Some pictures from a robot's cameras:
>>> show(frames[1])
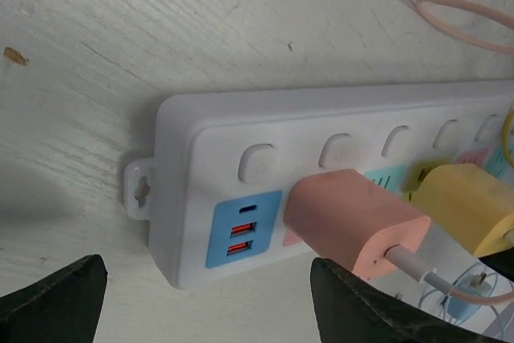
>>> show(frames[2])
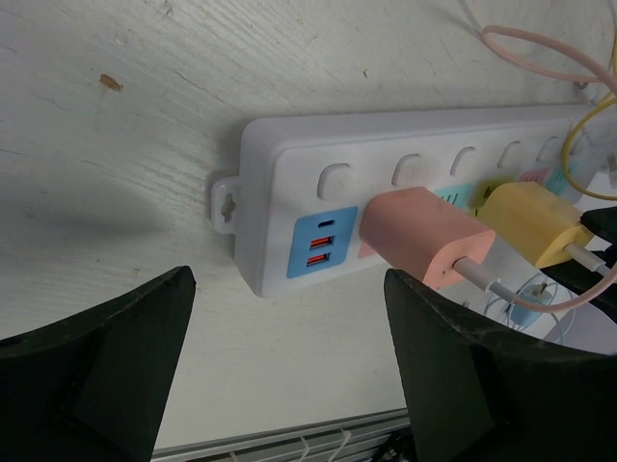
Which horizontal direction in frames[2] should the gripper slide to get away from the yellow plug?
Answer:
left
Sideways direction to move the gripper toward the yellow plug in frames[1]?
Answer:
right
